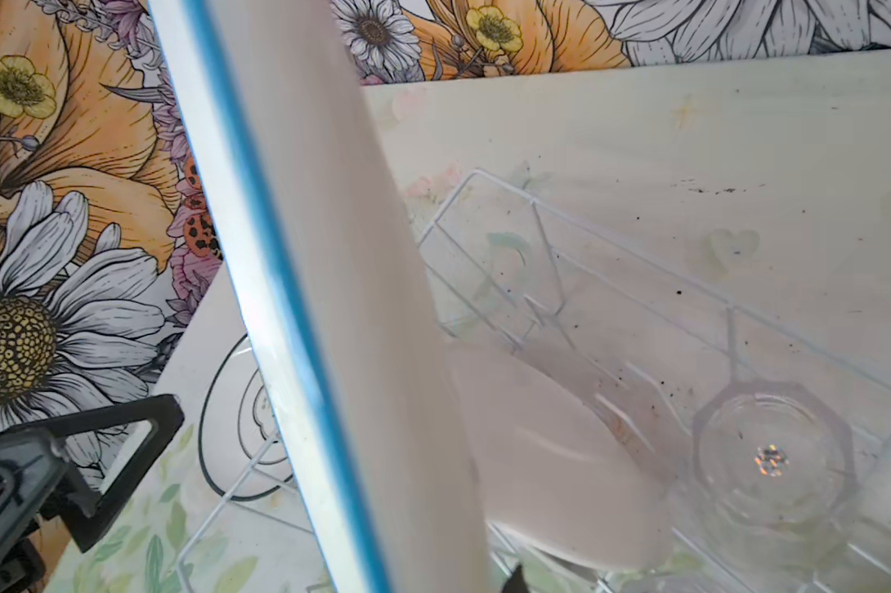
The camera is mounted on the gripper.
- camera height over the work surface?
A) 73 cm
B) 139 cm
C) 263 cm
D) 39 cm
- D)
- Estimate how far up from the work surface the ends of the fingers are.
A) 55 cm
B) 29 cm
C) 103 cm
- B)
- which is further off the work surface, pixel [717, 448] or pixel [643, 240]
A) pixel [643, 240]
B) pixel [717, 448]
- B)
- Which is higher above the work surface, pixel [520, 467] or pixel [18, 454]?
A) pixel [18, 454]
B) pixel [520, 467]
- A)
